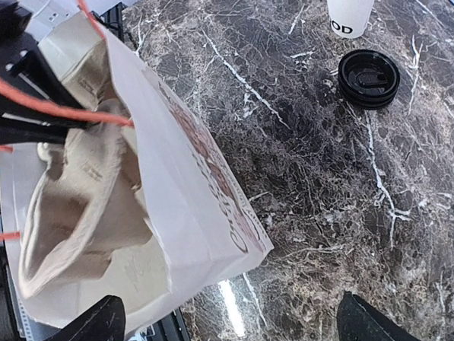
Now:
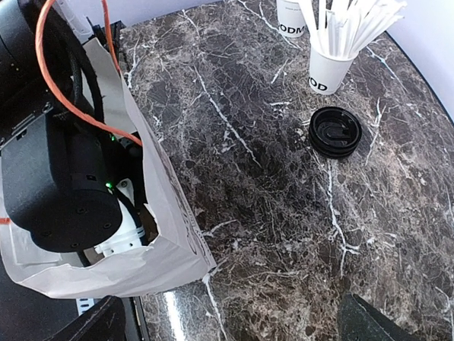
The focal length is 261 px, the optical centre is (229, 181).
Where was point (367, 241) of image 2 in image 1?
[419, 204]
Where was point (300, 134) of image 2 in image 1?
[330, 85]
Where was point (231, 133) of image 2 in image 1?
[252, 95]
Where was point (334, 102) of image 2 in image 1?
[364, 45]
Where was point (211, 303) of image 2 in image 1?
[247, 287]
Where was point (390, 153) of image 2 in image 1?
[435, 98]
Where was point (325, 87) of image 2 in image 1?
[350, 30]
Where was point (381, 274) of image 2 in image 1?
[436, 242]
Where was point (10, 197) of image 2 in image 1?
moved
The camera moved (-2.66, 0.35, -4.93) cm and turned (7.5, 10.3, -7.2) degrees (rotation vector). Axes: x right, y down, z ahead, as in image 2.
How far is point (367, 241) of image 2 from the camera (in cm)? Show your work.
In image 1: (419, 204)
Lens distortion: too large to triangulate
Depth ≈ 36.9 cm
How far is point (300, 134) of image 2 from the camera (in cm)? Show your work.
In image 1: (330, 85)
Lens distortion: too large to triangulate
Depth ≈ 44.5 cm
